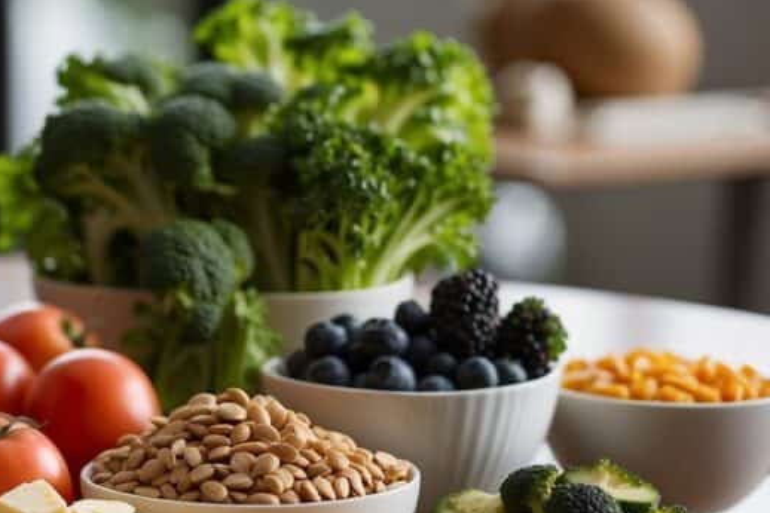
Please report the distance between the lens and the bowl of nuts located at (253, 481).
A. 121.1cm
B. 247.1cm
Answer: A
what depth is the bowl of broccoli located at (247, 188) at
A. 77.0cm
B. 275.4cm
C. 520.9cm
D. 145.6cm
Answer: D
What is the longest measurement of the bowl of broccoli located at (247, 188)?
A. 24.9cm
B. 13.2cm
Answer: A
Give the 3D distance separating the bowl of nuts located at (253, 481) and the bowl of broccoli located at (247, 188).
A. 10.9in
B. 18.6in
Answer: A
